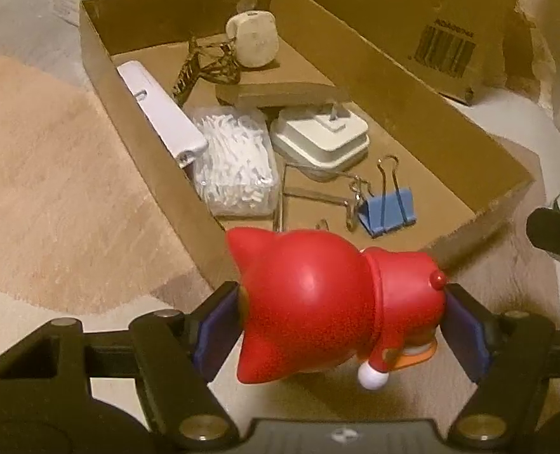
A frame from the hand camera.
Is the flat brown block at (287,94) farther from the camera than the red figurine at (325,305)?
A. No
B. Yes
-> B
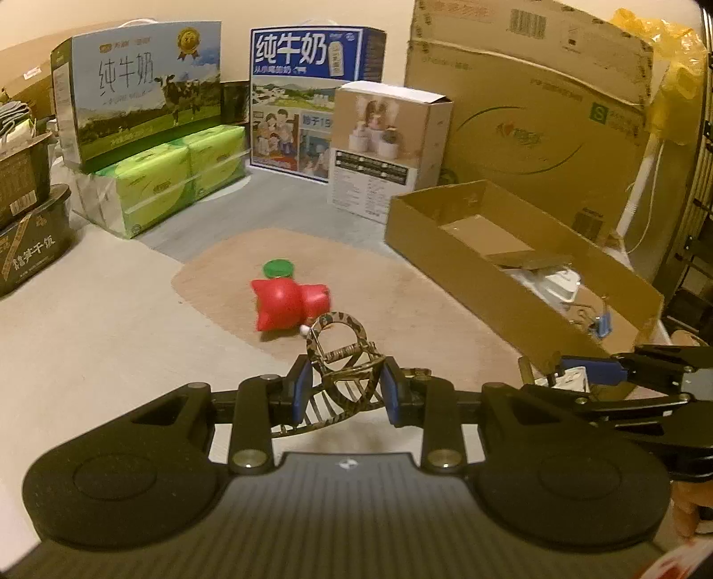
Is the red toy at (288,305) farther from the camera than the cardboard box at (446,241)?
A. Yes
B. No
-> B
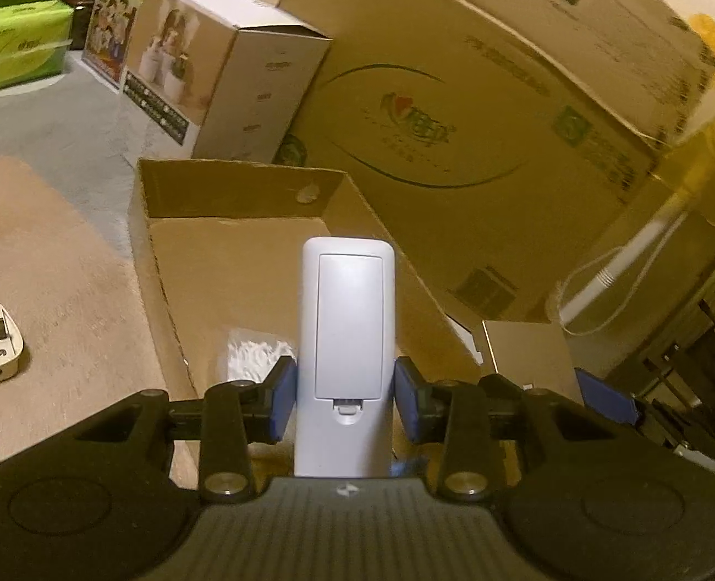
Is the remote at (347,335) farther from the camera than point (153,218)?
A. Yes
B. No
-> B
